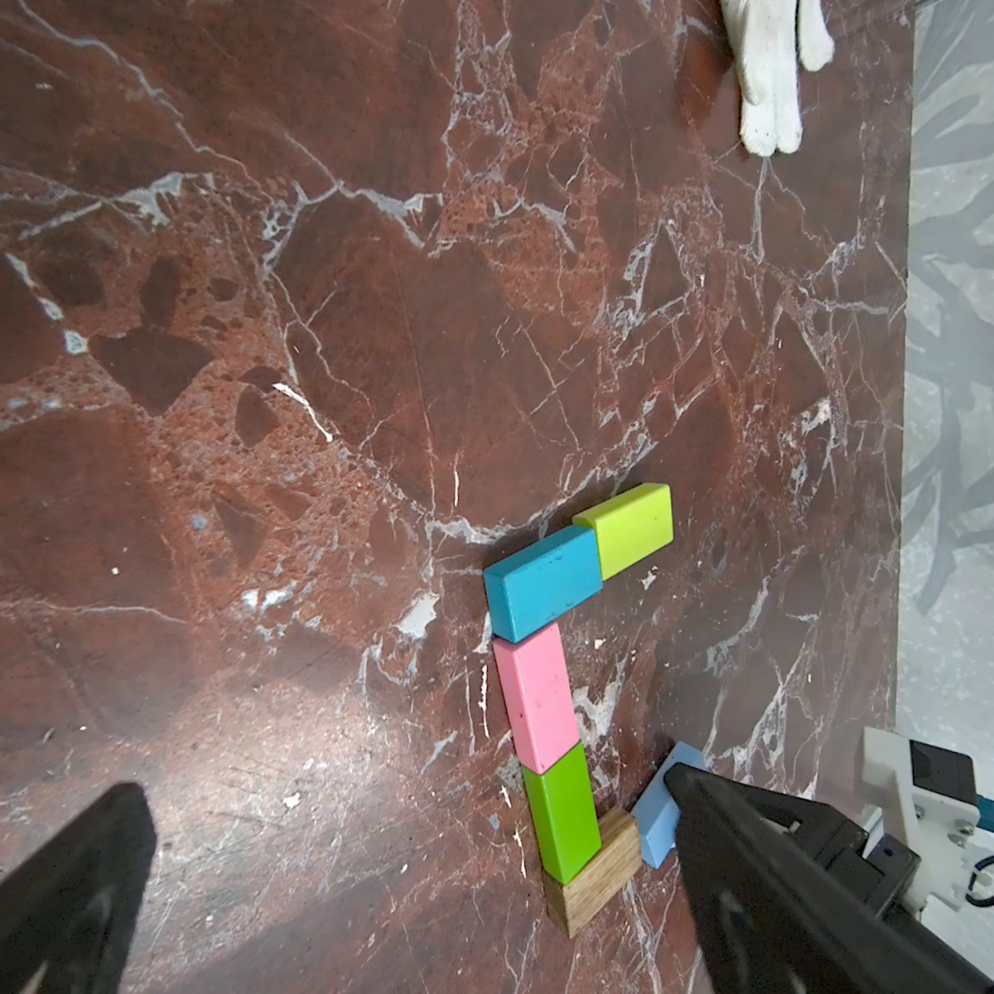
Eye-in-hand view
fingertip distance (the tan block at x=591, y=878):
0.245 m.
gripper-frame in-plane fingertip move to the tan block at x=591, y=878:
Right by 0.089 m / down by 0.201 m.
